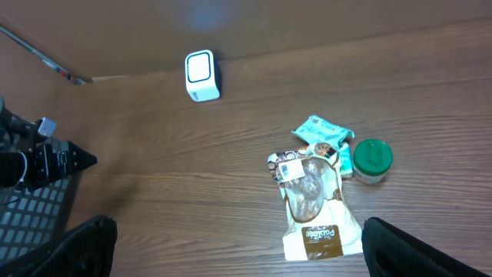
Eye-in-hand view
Give the along-axis distance from the fingertip plane to the jar at 373,153. -> 0.331 meters
Side of the jar at 373,153 with respect to the end effector: left or right? -> Right
From the wrist camera, does the white barcode label at 290,168 show up left or right of the gripper? -> Right
How far must I push the gripper forward so the fingertips line up with the white barcode label at 290,168? -> 0.377 meters
